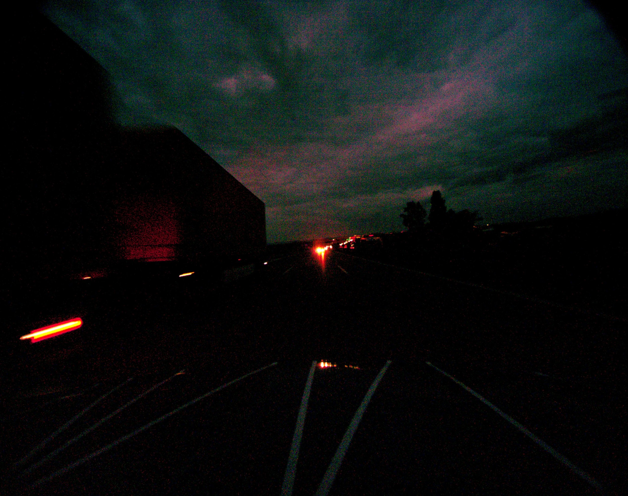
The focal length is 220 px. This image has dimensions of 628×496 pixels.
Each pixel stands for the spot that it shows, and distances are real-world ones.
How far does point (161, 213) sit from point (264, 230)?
7.08m

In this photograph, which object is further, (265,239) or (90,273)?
(265,239)

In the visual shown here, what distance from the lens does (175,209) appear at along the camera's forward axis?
4.42 meters

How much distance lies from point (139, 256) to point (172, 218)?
104 cm

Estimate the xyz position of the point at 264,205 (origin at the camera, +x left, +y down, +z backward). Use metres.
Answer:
(2.67, -2.34, -11.52)

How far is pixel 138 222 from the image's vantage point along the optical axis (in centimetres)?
450

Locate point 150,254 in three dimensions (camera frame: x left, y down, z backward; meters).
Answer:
(3.31, 0.08, -4.44)

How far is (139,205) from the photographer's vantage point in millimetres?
4504

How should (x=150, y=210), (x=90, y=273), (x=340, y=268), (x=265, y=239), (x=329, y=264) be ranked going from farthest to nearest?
(x=329, y=264)
(x=340, y=268)
(x=265, y=239)
(x=150, y=210)
(x=90, y=273)

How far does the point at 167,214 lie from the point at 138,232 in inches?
27.4

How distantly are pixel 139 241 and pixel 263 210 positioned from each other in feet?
24.2

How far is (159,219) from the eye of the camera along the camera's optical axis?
4.47 meters

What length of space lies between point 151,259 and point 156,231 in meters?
0.57

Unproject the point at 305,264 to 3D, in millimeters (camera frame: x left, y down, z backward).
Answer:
(972, 1391, -21389)

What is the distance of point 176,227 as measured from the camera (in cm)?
442

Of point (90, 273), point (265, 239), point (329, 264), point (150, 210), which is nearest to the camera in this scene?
point (90, 273)

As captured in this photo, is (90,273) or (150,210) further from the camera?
(150,210)

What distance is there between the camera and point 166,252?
448cm

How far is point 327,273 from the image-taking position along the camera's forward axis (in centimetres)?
1412

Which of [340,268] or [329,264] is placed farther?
[329,264]

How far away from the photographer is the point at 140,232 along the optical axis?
452 centimetres

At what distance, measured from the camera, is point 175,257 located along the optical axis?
4.43 m

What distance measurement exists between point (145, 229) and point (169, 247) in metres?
0.66
